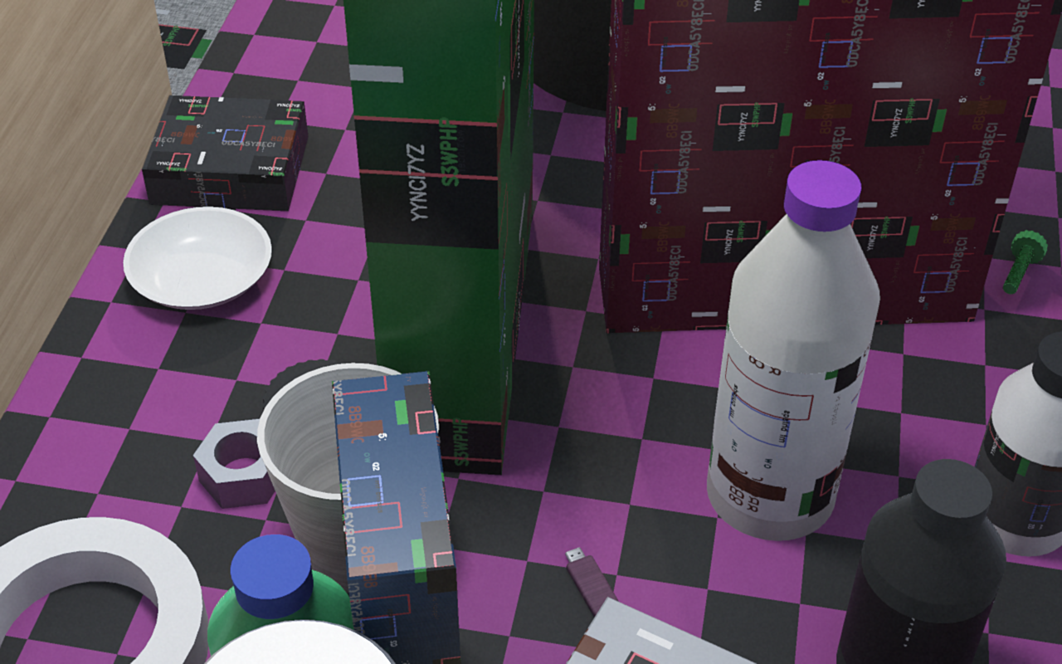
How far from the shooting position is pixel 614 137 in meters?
0.79

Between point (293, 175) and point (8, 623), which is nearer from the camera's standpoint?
point (8, 623)

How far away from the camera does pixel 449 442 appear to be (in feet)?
2.60

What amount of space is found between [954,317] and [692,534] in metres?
0.21

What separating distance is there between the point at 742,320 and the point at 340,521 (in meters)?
0.20

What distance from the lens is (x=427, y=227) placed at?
0.69m

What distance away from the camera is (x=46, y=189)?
4.494 feet

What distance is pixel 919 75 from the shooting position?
0.76 metres

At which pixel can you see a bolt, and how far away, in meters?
[1025,255], 0.905 meters

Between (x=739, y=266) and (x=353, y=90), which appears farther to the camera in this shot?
(x=739, y=266)

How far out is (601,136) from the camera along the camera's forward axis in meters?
1.00

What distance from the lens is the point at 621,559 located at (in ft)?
2.53

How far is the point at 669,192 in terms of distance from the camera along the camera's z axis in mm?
808

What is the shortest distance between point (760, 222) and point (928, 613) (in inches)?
9.72

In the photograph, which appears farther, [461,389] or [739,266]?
[461,389]

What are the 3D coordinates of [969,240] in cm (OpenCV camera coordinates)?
(23.0, -4.8, 84.2)

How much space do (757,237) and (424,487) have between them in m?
0.32

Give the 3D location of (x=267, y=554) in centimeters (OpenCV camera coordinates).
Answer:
(-10.0, 8.4, 61.1)

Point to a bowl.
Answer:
[197,257]
